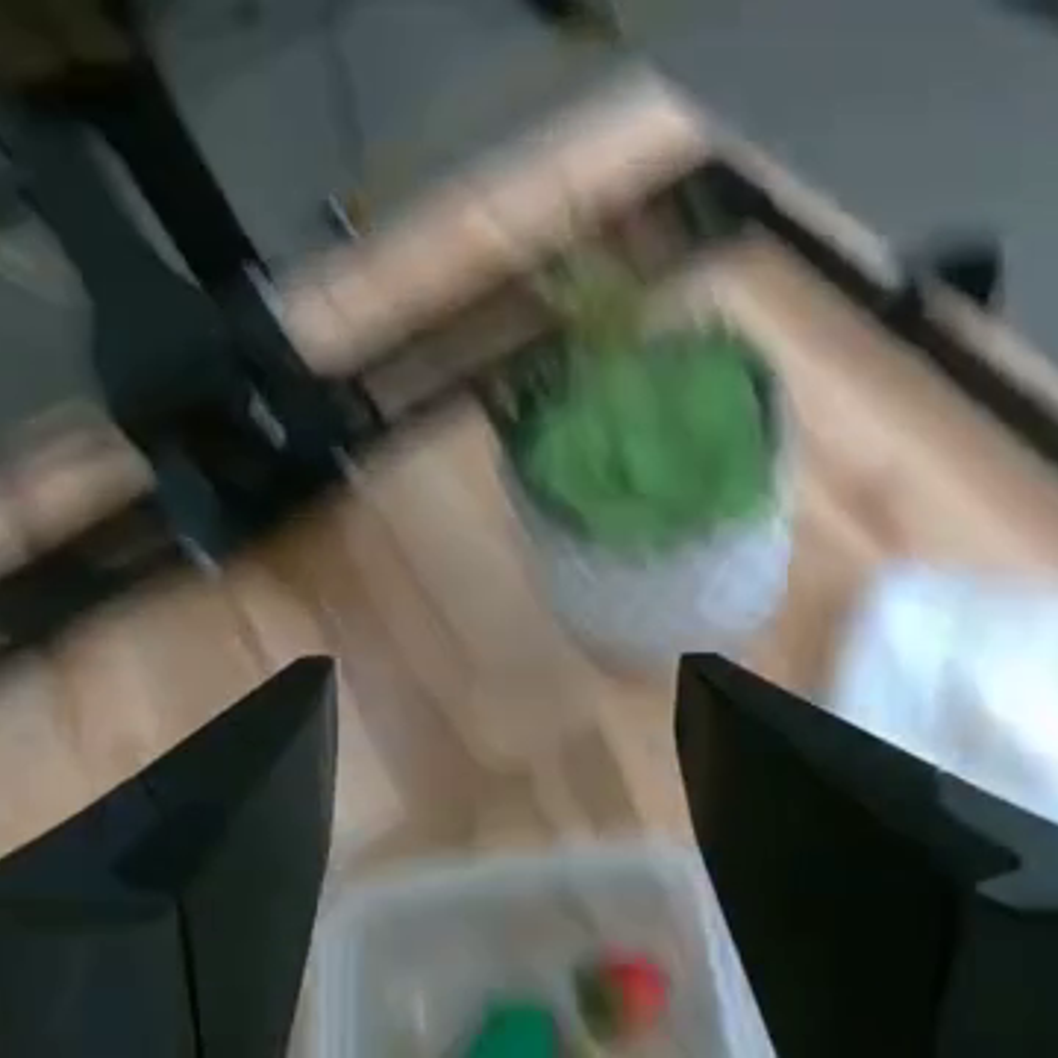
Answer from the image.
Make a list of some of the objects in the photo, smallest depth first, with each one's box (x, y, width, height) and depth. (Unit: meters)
1. green potted plant: [497, 259, 294, 402]; 0.381 m
2. green object: [517, 323, 256, 230]; 0.384 m
3. red strawberry: [576, 952, 91, 91]; 0.391 m
4. white plastic container: [314, 843, 456, 215]; 0.440 m

